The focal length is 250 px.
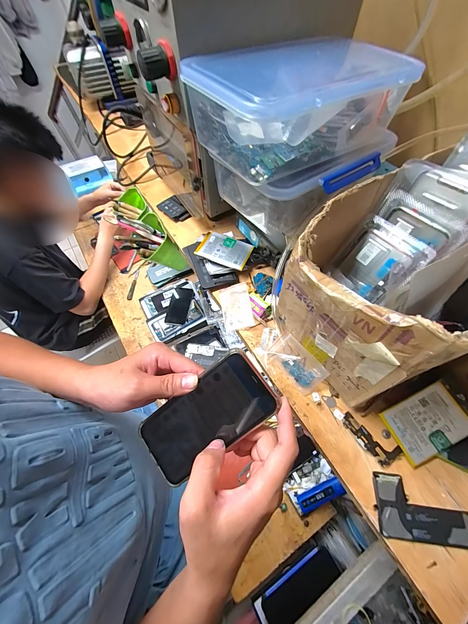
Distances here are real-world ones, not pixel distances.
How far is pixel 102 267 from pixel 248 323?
756 mm

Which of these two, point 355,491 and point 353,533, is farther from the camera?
point 353,533

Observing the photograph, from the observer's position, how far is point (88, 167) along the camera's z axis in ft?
3.51

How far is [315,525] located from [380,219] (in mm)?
667

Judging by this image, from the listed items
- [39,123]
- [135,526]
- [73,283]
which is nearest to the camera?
[135,526]

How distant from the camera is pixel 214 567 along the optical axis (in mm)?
197

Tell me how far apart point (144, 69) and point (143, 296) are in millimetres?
679

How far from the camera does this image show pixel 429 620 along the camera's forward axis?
33.6 cm

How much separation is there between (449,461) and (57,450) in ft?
1.40

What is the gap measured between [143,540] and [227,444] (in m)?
0.15

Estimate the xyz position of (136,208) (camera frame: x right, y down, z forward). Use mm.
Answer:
(-248, -263, 628)

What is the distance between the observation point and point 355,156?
0.33m

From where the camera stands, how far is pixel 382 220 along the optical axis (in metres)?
0.30

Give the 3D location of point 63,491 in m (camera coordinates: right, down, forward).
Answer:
(-0.154, 0.162, 0.224)

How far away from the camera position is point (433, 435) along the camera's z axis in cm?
29.8

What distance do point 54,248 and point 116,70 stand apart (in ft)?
1.92

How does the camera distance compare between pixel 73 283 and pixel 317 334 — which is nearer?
pixel 317 334

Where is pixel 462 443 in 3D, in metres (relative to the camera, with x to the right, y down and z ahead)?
(0.276, 0.159, 0.299)

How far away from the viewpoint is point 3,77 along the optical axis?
1445 millimetres

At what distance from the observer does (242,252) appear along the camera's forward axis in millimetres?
441

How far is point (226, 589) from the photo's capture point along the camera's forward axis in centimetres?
20.1

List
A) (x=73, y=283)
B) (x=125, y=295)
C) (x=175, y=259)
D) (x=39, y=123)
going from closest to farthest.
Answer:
(x=175, y=259), (x=39, y=123), (x=73, y=283), (x=125, y=295)

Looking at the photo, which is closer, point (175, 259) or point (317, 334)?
point (317, 334)
